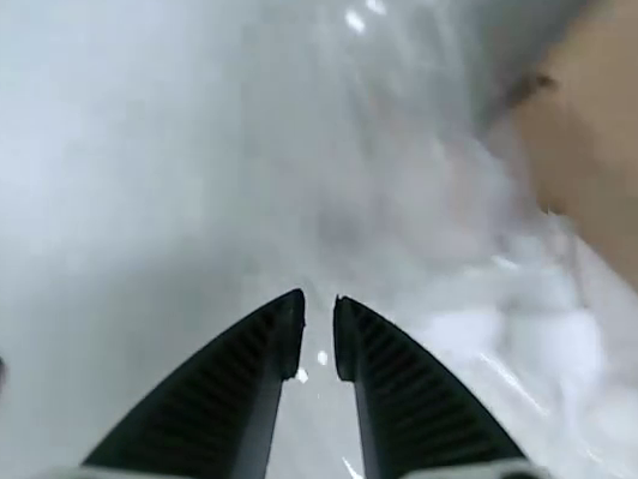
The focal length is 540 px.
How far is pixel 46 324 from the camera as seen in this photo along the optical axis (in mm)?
170

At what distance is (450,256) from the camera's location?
0.554ft

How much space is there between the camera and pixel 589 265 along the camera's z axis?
169mm

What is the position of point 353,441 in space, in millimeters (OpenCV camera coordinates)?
(11, 62, 166)

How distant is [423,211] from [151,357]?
0.10 metres

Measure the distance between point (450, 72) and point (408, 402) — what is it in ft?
0.38

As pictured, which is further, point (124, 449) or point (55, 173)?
point (55, 173)

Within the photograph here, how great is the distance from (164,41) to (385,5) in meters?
0.07

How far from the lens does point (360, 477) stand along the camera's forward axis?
165 millimetres

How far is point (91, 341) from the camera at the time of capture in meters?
0.17

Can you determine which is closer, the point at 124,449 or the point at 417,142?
the point at 124,449

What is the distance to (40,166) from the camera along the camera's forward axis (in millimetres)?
174

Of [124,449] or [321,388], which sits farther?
[321,388]

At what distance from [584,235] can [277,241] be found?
9.7 centimetres

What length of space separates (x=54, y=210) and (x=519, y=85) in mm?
151

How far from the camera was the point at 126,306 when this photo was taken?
0.17 metres

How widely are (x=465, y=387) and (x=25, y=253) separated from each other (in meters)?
0.14

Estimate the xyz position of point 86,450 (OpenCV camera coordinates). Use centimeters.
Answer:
(-7.0, 6.4, 16.7)

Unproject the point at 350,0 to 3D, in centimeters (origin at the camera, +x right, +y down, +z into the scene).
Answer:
(1.0, -7.6, 17.5)

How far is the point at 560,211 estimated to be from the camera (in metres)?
0.17

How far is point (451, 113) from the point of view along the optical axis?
0.563ft
